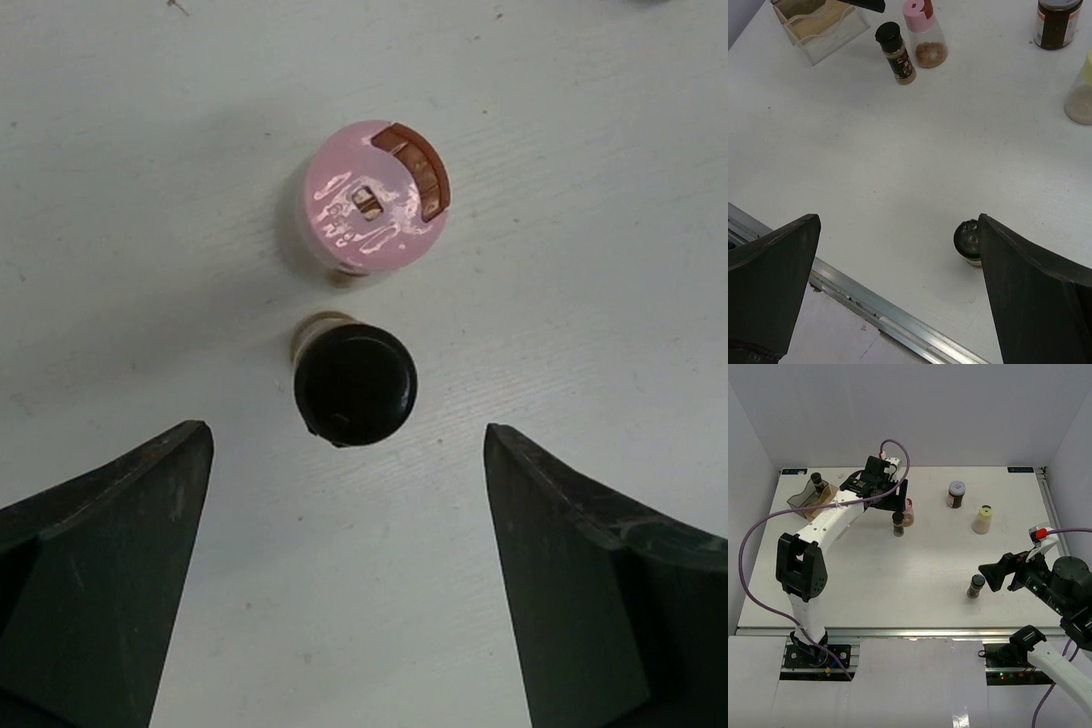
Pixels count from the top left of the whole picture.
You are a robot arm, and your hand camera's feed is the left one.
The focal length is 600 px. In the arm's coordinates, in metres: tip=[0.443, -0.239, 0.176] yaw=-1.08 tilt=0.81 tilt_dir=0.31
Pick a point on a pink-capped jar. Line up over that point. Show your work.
Pink-capped jar: pixel (365, 201)
Going straight down, the gripper lands at: (325, 408)
Error right in the picture ≈ 0.013 m
Error up in the picture ≈ 0.066 m
Picture right, in the arm's axes = (cos(yaw), sin(yaw)) = (cos(-1.08), sin(-1.08)) = (0.471, -0.882)
Picture up, in the arm's axes = (-sin(yaw), cos(yaw)) = (0.882, 0.471)
Move = error right × picture right + error up × picture up = 0.013 × (0.471, -0.882) + 0.066 × (0.882, 0.471) = (0.064, 0.020) m
Goal = tip + move = (0.443, -0.239) + (0.064, 0.020) = (0.507, -0.219) m
Length of the move = √(0.064² + 0.020²) = 0.067 m
Lined up to begin with (within 0.02 m)? 0.067 ≥ 0.02, so no
